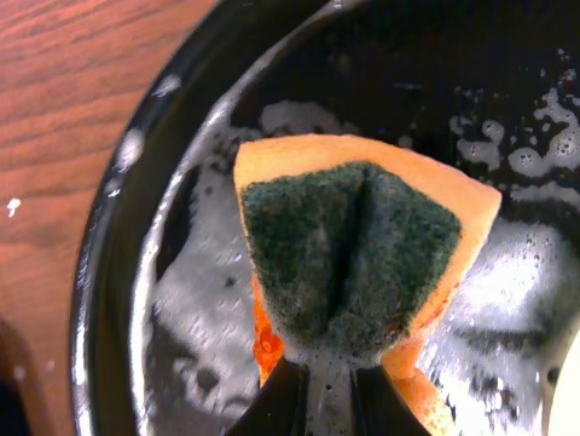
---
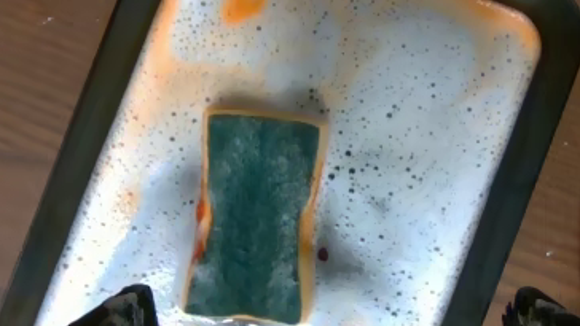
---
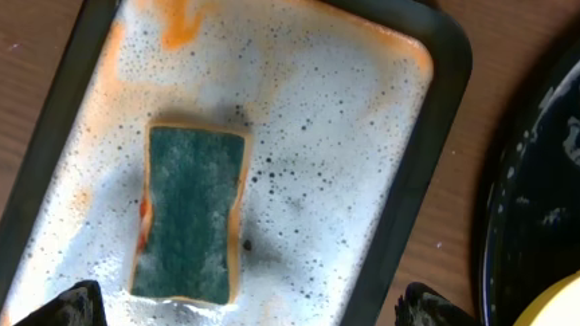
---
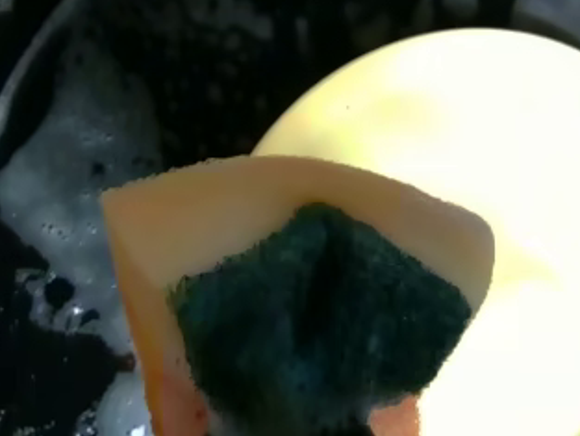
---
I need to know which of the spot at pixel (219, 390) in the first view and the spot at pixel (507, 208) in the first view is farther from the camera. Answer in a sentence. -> As for the spot at pixel (219, 390) in the first view and the spot at pixel (507, 208) in the first view, the farther away is the spot at pixel (219, 390) in the first view.
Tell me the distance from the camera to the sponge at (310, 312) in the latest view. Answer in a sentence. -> The range from the camera to the sponge at (310, 312) in the latest view is 8.2 centimetres.
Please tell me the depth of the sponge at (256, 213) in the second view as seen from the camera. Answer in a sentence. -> Seen from the camera, the sponge at (256, 213) in the second view lies at a depth of 22.4 centimetres.
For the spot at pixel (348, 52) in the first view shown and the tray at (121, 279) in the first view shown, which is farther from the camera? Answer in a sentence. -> Of the spot at pixel (348, 52) in the first view shown and the tray at (121, 279) in the first view shown, the one sitting further away is the tray at (121, 279) in the first view shown.
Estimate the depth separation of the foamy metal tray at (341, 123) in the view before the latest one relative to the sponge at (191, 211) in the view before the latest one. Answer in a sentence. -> Taking the sponge at (191, 211) in the view before the latest one as the reference, the foamy metal tray at (341, 123) in the view before the latest one is farther away by 3.3 centimetres.
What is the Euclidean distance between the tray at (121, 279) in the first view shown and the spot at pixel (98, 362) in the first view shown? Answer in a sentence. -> The distance from the tray at (121, 279) in the first view shown to the spot at pixel (98, 362) in the first view shown is 3.5 centimetres.
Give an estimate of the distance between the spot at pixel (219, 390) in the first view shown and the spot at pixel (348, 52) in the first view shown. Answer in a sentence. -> The distance from the spot at pixel (219, 390) in the first view shown to the spot at pixel (348, 52) in the first view shown is 13.9 centimetres.
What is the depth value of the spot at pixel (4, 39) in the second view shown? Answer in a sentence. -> Looking through the camera, the spot at pixel (4, 39) in the second view shown is about 25.4 centimetres away.
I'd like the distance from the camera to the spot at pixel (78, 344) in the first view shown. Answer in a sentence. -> The photo places the spot at pixel (78, 344) in the first view shown at a depth of 16.2 centimetres.
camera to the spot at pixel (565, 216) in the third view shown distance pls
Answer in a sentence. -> Along the camera's viewing axis, the spot at pixel (565, 216) in the third view shown is 26.9 centimetres out.
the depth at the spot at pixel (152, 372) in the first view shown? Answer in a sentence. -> The photo places the spot at pixel (152, 372) in the first view shown at a depth of 17.0 centimetres.
